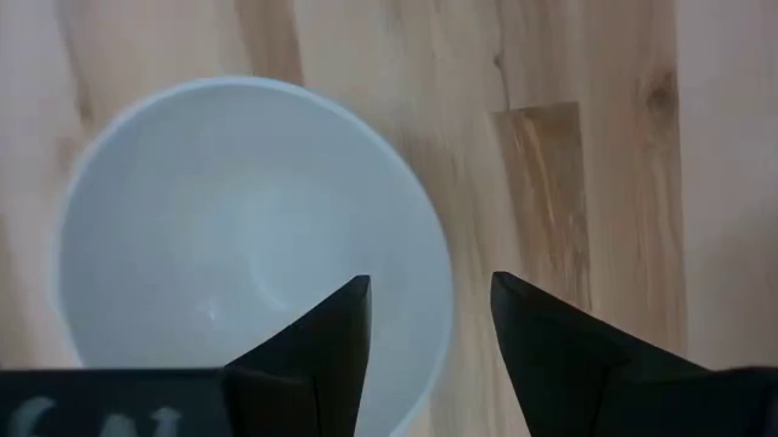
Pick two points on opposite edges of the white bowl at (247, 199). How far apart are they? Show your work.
Real size ≈ 14.3 cm
Edge pixels: (68, 194), (451, 291)
Apparent size = √((451 − 68)² + (291 − 194)²) = 395 px
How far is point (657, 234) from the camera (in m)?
0.19
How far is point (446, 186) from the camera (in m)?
0.20
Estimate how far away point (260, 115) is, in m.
0.14
